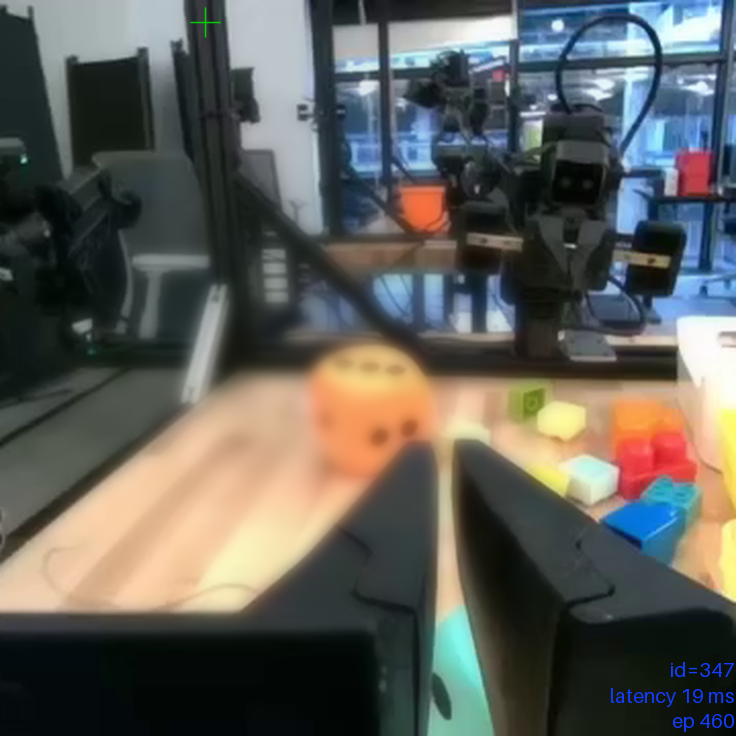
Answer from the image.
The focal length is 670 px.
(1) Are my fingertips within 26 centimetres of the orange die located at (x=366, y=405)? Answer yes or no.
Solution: no
